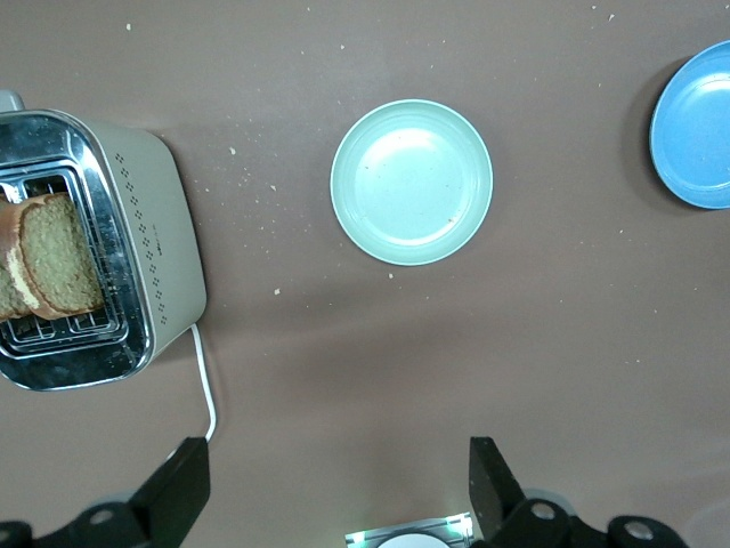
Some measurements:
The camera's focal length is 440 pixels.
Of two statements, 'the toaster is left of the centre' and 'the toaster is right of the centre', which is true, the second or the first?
the first
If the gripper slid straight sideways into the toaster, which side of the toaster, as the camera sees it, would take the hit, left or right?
right
